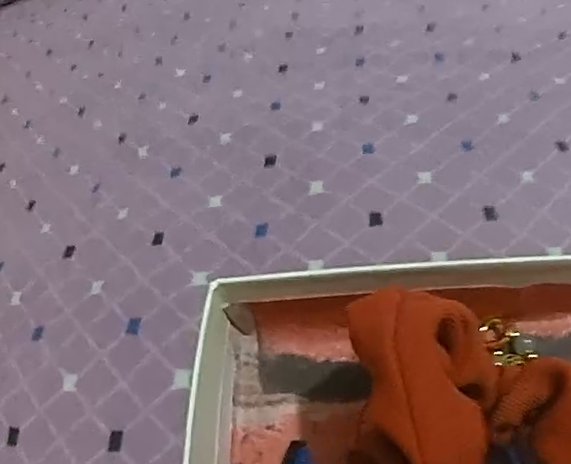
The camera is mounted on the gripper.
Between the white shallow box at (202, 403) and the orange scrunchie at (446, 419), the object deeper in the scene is the white shallow box.
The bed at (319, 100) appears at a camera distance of 12.3 inches.
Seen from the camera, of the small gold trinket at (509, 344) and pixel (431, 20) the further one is pixel (431, 20).
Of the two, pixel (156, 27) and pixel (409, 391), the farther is pixel (156, 27).
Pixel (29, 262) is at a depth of 10.4 inches.
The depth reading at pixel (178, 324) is 8.4 inches.
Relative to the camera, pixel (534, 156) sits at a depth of 9.9 inches.
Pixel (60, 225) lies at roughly 11.0 inches from the camera.
